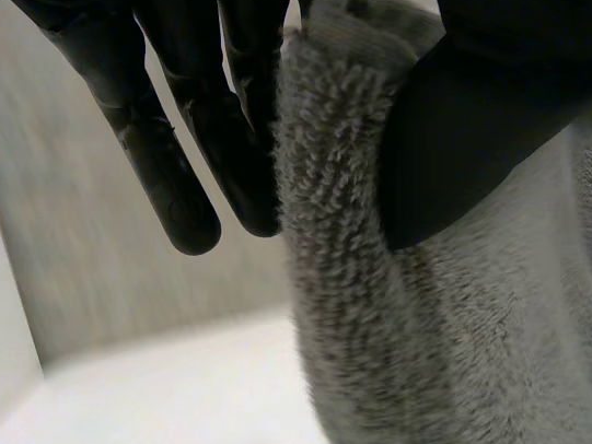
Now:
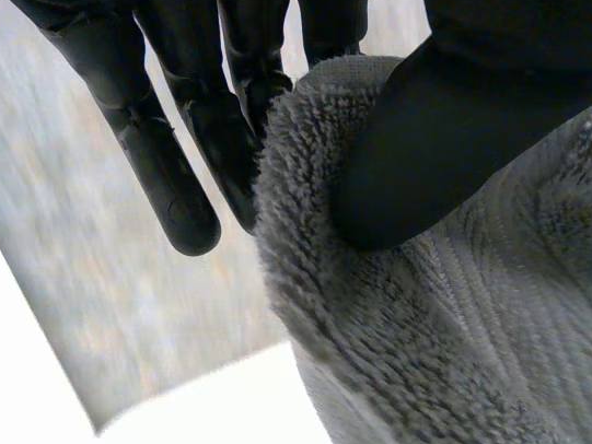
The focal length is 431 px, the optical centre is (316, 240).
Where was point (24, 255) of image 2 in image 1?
[10, 202]
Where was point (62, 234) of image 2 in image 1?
[47, 190]
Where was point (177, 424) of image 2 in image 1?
[113, 373]
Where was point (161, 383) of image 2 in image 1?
[110, 339]
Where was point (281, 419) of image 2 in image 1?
[199, 377]
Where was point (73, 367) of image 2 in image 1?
[34, 310]
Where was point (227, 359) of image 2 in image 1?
[173, 328]
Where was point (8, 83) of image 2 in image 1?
[24, 54]
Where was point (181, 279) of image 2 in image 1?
[144, 248]
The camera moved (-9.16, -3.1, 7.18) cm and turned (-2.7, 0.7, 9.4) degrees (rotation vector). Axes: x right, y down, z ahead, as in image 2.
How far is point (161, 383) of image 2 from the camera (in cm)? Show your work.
Match in image 1: (110, 339)
Lens distortion: small
Corrected for the turn = (110, 339) rotated by (2.7, -0.7, -9.4) degrees = (123, 351)
Shift in x = 123 - 161 = -38 px
Pixels from centre = 123 - 316 = -193 px
Depth = (focal length × move right - pixels from centre × move ahead) / shift = (431 × (-9.16) - (-193) × 7.18) / (-38) = (-3947.96 - (-1385.74)) / (-38) = -2562.22 / (-38) = 67.4 cm
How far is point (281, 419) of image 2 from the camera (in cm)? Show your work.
Match in image 1: (199, 377)
Lens distortion: small
Corrected for the turn = (199, 377) rotated by (2.7, -0.7, -9.4) degrees = (217, 373)
Shift in x = 217 - 281 = -64 px
Pixels from centre = 217 - 316 = -99 px
Depth = (focal length × move right - pixels from centre × move ahead) / shift = (431 × (-9.16) - (-99) × 7.18) / (-64) = (-3947.96 - (-710.82)) / (-64) = -3237.14 / (-64) = 50.6 cm
